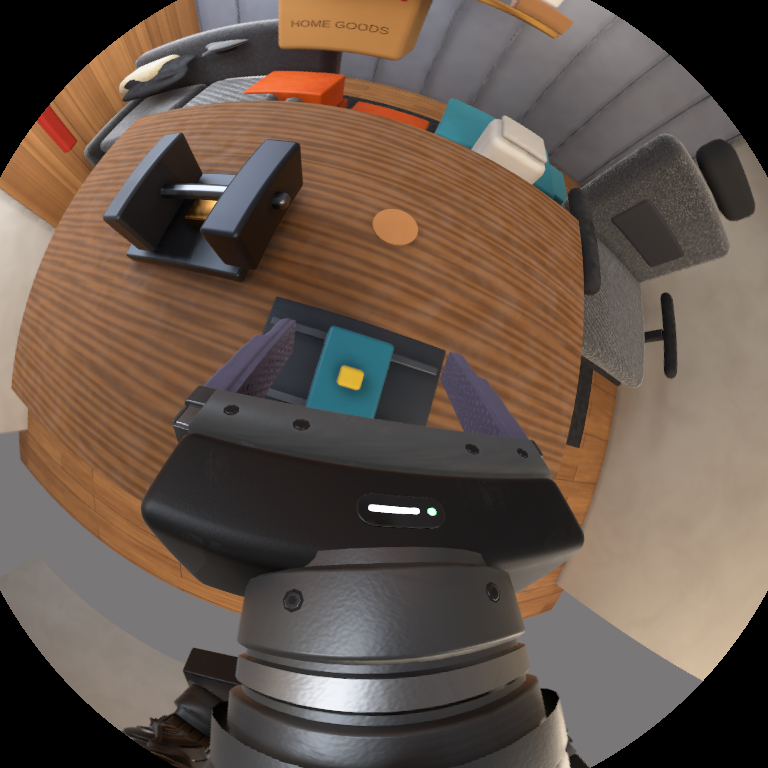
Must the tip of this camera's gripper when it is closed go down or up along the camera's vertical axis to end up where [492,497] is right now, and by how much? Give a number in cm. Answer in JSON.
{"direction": "down", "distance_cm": 5.2}

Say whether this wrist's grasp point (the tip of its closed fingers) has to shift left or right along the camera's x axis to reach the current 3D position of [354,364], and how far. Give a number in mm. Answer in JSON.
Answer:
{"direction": "left", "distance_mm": 29}

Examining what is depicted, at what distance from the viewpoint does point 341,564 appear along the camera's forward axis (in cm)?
3.6

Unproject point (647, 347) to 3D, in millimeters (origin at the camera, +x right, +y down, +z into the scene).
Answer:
(2100, -291, 1326)

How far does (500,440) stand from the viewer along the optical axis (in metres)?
0.082

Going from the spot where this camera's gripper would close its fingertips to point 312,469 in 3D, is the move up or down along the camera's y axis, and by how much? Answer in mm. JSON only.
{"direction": "down", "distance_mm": 43}

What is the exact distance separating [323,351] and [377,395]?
0.090m

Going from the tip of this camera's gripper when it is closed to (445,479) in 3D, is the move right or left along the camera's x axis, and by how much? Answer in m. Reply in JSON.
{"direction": "right", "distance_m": 0.024}

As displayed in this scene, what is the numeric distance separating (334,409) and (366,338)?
0.100 m

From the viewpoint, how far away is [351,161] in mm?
386

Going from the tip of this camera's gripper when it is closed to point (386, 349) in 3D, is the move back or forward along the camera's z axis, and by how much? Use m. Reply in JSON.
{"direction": "forward", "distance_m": 0.158}

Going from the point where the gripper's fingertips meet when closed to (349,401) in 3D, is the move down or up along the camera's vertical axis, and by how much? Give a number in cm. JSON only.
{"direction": "down", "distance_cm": 4.6}

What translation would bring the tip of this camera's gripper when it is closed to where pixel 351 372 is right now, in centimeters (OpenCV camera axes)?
(-3.1, 1.0, 13.4)

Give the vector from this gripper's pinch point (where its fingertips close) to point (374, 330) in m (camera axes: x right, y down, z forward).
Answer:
(-0.005, -0.056, 0.203)

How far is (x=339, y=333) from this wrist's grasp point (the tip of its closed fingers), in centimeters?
16.0

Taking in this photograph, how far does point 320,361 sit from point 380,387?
3.31 inches

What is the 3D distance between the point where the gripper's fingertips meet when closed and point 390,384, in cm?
20.8

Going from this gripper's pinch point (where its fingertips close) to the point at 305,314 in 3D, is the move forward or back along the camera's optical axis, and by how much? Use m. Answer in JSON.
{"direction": "forward", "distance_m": 0.184}

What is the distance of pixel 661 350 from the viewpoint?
1.185 meters

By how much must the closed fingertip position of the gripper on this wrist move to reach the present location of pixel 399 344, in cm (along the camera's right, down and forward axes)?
(3.2, -3.6, 21.0)
